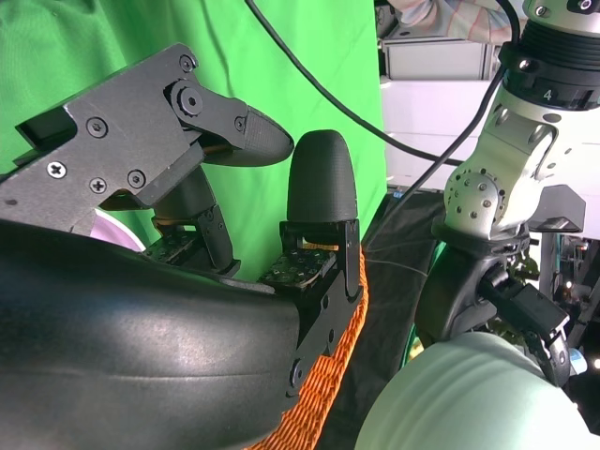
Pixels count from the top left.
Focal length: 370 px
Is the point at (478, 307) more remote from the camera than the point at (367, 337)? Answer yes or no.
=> no
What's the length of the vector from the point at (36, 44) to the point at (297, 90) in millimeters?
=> around 303 mm
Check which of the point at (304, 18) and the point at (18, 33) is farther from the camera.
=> the point at (304, 18)
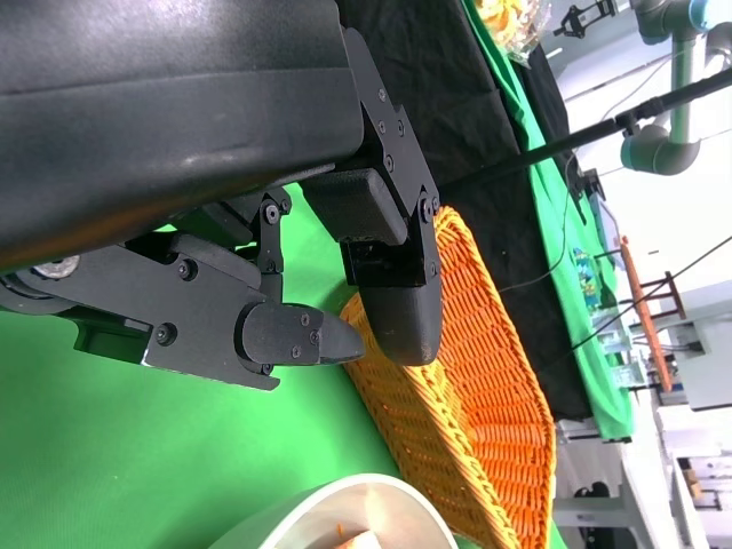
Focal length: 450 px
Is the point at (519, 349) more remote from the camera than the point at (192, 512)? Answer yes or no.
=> yes
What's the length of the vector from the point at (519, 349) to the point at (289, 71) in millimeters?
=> around 442 mm
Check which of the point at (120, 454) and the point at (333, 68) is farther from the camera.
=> the point at (120, 454)
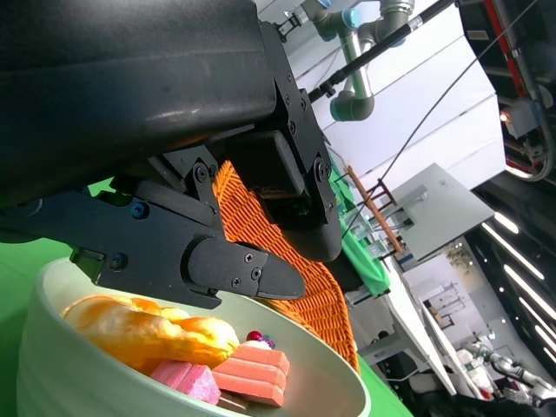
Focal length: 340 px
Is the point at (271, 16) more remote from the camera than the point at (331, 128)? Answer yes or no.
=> no
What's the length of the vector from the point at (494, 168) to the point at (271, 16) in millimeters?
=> around 1845 mm
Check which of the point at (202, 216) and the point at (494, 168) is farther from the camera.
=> the point at (494, 168)
